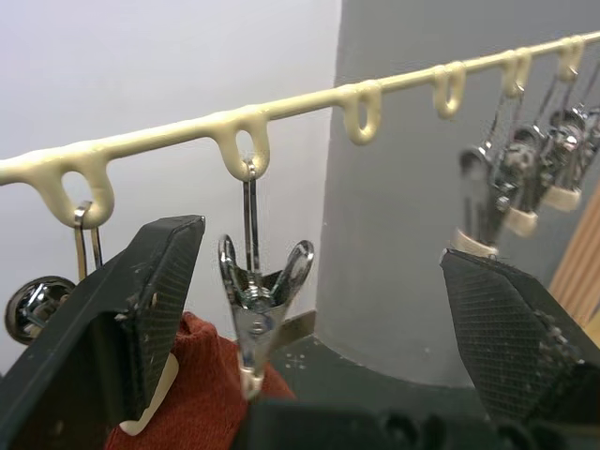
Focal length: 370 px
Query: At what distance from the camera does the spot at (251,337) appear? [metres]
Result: 0.112
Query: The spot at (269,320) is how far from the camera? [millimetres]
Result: 110
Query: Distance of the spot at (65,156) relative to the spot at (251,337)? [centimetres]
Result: 7.0
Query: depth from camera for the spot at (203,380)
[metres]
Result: 0.131
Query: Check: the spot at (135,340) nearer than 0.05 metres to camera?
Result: no
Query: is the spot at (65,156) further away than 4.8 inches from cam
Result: no
